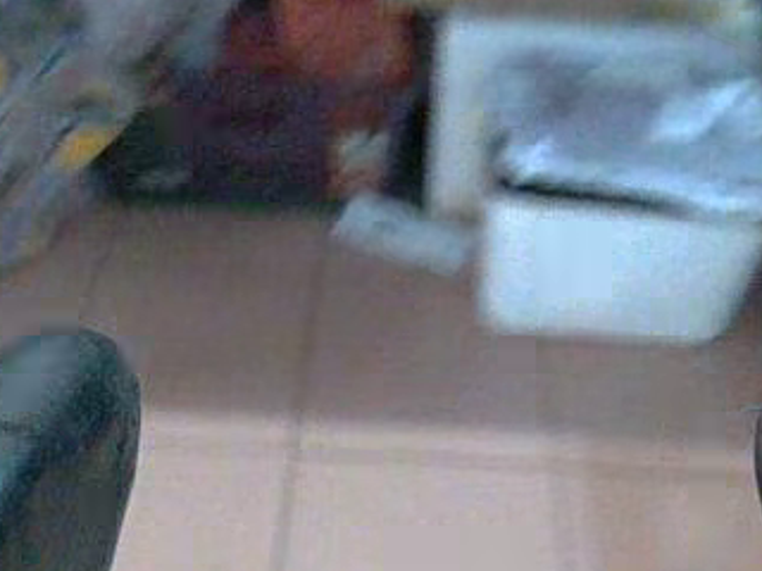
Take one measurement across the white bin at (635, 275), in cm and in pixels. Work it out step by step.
Actual size ≈ 28.7 cm
Edges: (482, 258), (747, 289)
Apparent size = sqrt((747 - 482)^2 + (289 - 258)^2) = 267 px
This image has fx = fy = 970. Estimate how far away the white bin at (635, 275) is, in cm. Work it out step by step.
Distance from the camera = focal length * actual size / apparent size = 970 * 28.7 / 267 = 104.3 cm
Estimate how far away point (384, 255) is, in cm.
121.7
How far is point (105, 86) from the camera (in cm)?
112.5
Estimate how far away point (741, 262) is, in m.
1.009
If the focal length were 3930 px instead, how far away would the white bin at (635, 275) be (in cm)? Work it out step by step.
Distance from the camera = focal length * actual size / apparent size = 3930 * 28.7 / 267 = 422.4 cm
